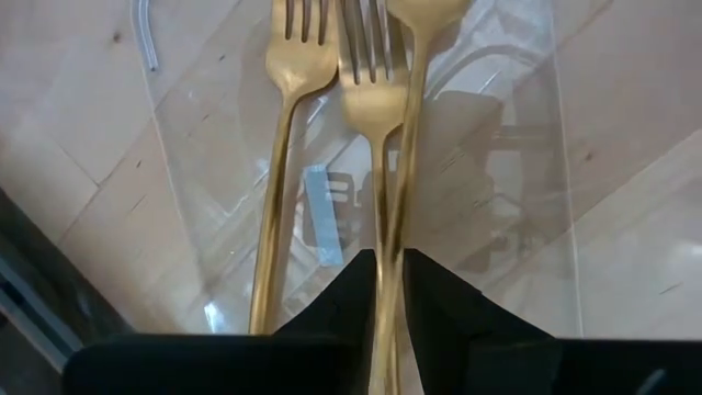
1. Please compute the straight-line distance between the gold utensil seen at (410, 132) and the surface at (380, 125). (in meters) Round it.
Around 0.01 meters, point to point.
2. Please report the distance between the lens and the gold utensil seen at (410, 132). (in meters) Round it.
Somewhere near 0.11 meters.
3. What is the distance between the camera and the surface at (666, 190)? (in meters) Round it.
It's 0.11 meters away.
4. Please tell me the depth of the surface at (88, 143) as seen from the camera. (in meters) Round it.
I'd say 0.15 meters.
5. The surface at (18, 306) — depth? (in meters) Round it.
That's 0.15 meters.
